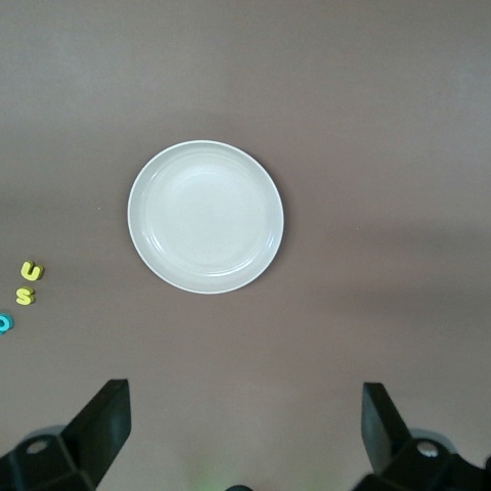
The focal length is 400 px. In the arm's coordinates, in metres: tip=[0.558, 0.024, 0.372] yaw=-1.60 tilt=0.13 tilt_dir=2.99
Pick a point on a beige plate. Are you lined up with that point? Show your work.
Beige plate: pixel (206, 217)
Going straight down, the gripper lands at: (269, 224)
Gap right in the picture ≈ -0.083 m
Gap up in the picture ≈ 0.009 m
Picture right, in the arm's axes = (cos(yaw), sin(yaw)) = (cos(-1.60), sin(-1.60)) = (-0.029, -1.000)
Picture up, in the arm's axes = (-sin(yaw), cos(yaw)) = (1.000, -0.029)
Move = gap right * picture right + gap up * picture up = -0.083 * (-0.029, -1.000) + 0.009 * (1.000, -0.029) = (0.011, 0.083) m
New position = tip + move = (0.558, 0.024) + (0.011, 0.083) = (0.569, 0.107) m
Length of the move = sqrt(0.011^2 + 0.083^2) = 0.084 m
Lined up (within 0.02 m)? 0.084 >= 0.02, so no
